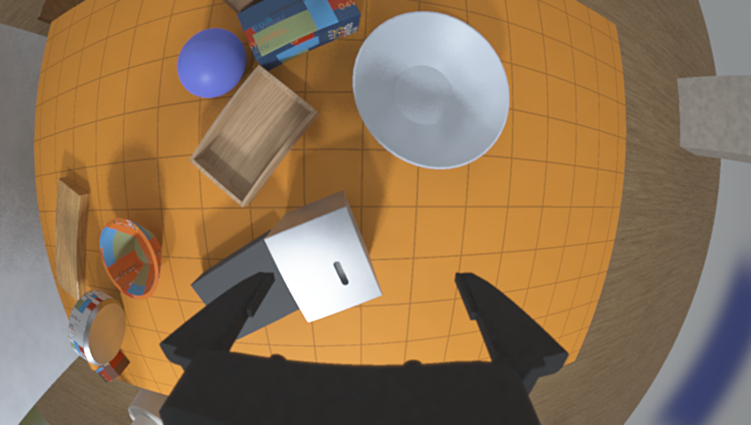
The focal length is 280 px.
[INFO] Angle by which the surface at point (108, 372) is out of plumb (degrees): 89
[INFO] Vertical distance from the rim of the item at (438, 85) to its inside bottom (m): 0.035
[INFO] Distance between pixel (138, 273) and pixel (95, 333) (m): 0.091
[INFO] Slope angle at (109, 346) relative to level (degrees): 90
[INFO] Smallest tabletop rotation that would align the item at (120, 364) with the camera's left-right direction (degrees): 31
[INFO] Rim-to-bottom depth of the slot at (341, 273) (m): 0.008
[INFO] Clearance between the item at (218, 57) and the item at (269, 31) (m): 0.006
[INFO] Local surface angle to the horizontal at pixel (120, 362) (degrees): 90
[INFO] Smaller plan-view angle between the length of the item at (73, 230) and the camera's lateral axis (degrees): 64
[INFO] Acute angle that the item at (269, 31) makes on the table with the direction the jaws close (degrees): 24
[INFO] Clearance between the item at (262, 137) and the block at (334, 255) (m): 0.030
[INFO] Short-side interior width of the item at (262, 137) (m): 0.056
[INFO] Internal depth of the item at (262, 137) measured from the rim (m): 0.019
